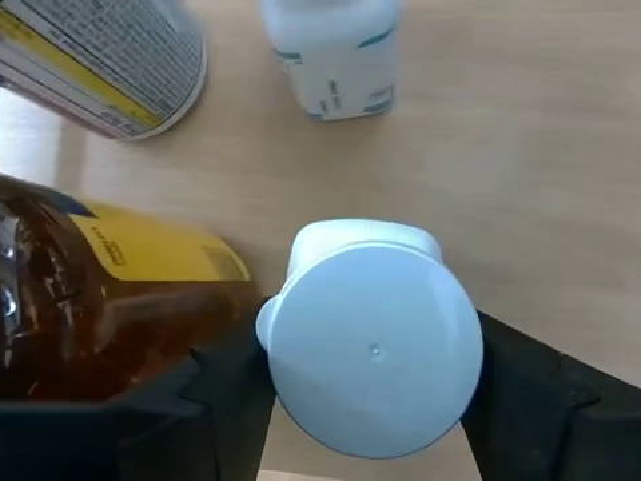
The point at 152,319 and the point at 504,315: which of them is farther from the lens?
The point at 504,315
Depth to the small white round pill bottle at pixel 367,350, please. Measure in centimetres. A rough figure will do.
8 centimeters
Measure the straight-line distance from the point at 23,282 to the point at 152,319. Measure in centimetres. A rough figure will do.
3 centimeters
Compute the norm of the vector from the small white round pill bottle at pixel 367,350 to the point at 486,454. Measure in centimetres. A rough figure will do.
3 centimeters
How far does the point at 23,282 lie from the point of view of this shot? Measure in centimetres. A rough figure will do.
7 centimeters
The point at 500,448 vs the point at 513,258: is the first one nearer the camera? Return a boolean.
True
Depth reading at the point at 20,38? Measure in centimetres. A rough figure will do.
11 centimeters
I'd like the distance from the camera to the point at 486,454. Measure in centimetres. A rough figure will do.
8 centimeters
